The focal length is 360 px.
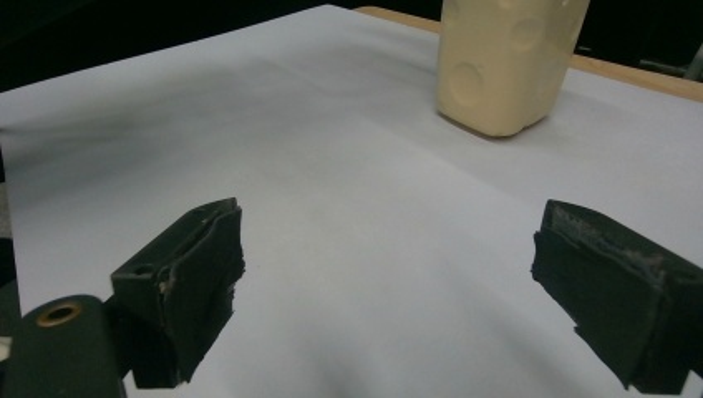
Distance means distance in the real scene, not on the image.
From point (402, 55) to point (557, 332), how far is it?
36.5 cm

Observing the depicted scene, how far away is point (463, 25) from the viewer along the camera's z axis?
0.847ft

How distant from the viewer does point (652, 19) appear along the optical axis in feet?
4.540

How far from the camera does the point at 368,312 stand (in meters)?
0.185

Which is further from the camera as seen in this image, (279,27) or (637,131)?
(279,27)

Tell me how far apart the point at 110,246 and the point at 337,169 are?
0.162 m

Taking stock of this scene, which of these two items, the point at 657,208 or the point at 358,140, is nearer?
the point at 657,208

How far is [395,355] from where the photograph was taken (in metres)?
0.168

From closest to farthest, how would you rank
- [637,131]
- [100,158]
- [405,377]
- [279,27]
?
1. [405,377]
2. [637,131]
3. [100,158]
4. [279,27]

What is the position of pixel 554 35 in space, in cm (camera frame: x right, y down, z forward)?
(13.9, -11.1, 24.4)

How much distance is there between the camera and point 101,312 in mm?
61

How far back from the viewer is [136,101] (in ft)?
1.296

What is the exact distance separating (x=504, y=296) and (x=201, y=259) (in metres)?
0.163

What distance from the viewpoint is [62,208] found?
10.50 inches

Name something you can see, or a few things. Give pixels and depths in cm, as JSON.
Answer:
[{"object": "cup", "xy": [506, 67], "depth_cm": 24.9}]

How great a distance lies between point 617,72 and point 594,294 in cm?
46.1

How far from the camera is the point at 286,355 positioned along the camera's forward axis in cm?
17.1

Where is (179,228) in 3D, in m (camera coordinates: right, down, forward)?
(-0.037, 0.006, 0.077)
